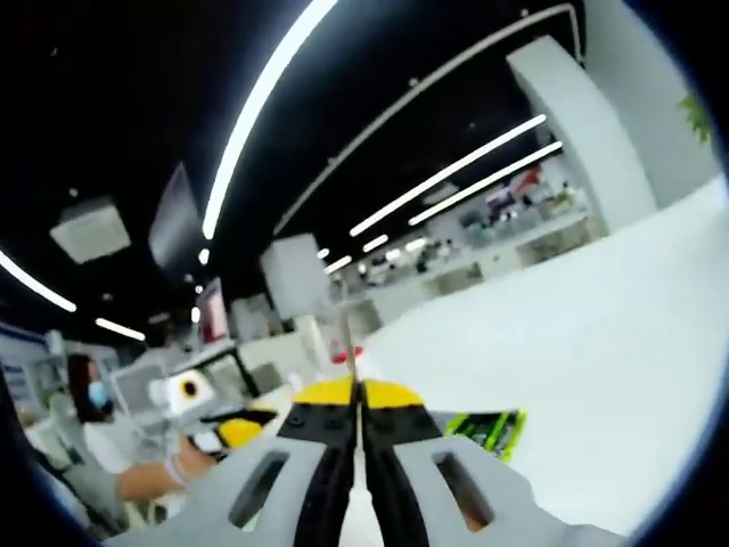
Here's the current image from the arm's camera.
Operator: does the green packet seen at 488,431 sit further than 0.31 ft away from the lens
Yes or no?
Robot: Yes.
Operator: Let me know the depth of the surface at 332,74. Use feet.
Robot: 5.8 ft.
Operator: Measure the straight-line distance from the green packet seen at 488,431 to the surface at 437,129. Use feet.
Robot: 12.8 ft.
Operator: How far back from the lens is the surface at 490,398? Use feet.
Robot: 0.8 ft.
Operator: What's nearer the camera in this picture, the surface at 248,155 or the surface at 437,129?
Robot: The surface at 248,155.
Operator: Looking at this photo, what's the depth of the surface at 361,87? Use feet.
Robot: 6.6 ft.
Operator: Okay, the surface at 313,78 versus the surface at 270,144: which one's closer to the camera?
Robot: The surface at 313,78.
